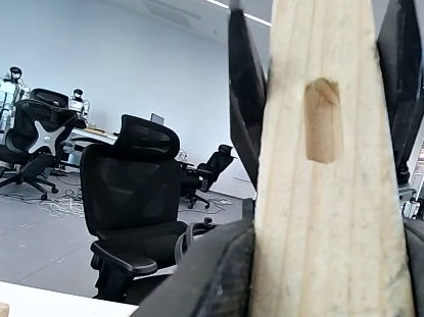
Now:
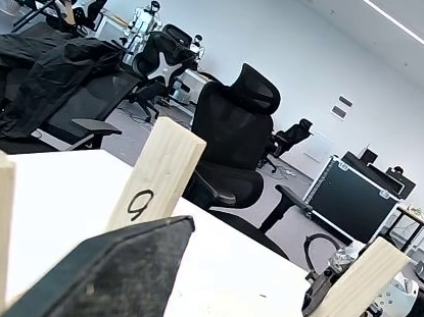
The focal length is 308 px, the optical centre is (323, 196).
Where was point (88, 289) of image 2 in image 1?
on the gripper
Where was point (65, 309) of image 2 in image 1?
on the gripper
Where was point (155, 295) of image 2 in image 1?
on the gripper
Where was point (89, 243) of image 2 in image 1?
on the gripper
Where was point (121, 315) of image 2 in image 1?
on the gripper
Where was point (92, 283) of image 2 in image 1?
on the gripper
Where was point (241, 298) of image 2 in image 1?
out of view
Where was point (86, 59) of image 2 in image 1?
out of view
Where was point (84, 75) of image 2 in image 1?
out of view
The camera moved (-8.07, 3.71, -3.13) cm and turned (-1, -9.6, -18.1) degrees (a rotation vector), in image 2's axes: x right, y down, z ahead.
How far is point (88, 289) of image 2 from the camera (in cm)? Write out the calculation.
Match in image 1: it moves with the camera, so can't triangulate
Depth by eye ≈ 5.5 cm
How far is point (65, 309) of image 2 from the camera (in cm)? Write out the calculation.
Match in image 1: it moves with the camera, so can't triangulate
Depth by eye ≈ 5.0 cm
